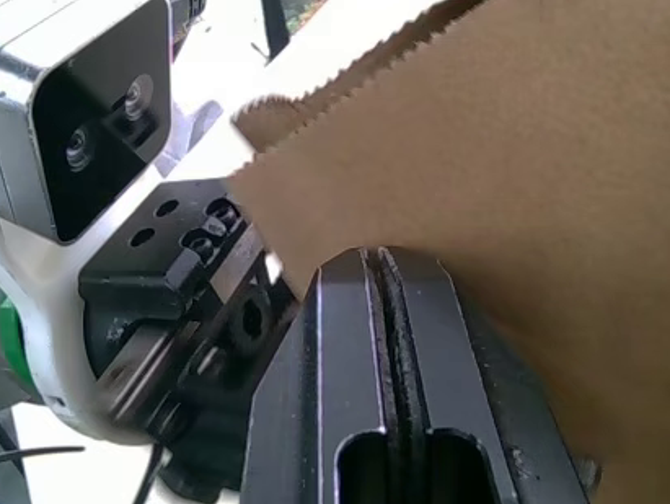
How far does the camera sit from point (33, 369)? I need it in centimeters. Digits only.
13.9
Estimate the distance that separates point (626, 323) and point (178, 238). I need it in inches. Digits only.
3.3
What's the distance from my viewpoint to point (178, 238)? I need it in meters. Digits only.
0.129
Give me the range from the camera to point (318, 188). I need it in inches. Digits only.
4.1
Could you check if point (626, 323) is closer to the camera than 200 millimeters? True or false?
True.
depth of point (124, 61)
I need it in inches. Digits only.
4.3
